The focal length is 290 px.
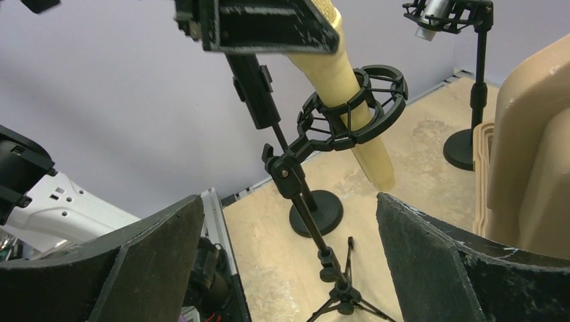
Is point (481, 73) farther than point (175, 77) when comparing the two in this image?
No

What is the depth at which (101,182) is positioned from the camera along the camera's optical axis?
2.140 ft

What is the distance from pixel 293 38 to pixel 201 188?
0.620 metres

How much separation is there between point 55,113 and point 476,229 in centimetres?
70.3

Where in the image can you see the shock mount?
(386, 125)

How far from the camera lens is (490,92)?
66.8 cm

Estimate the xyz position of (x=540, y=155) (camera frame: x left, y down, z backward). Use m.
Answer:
(-0.074, -0.003, -0.086)

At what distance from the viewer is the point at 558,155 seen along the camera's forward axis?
77mm

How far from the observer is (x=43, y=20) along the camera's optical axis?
470 millimetres

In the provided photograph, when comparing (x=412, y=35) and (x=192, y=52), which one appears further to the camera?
(x=412, y=35)

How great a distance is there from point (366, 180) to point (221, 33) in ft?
1.615

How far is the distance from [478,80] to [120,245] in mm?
541

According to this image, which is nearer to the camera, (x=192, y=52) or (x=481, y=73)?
(x=481, y=73)

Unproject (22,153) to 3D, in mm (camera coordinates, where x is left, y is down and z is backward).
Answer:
(311, -13, -334)

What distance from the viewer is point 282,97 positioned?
67.8 cm

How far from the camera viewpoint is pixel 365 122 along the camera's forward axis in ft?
0.801

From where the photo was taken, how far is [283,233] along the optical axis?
0.584 meters

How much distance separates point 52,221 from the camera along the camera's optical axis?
338mm
